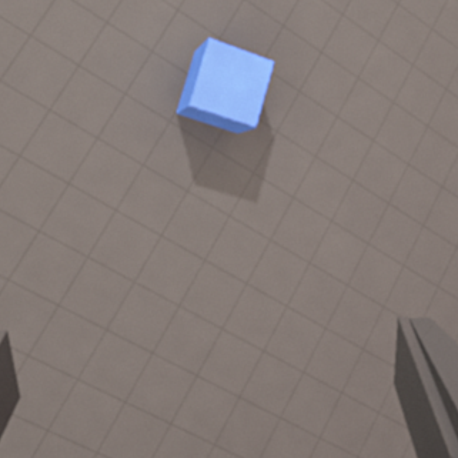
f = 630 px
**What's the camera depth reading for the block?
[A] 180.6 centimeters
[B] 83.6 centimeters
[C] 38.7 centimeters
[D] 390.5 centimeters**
C

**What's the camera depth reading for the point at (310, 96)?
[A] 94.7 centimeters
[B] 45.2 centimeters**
B

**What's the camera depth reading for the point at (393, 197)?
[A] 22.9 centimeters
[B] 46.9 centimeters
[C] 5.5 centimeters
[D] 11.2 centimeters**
B

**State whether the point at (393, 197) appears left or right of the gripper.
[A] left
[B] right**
B

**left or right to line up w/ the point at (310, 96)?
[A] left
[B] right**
B

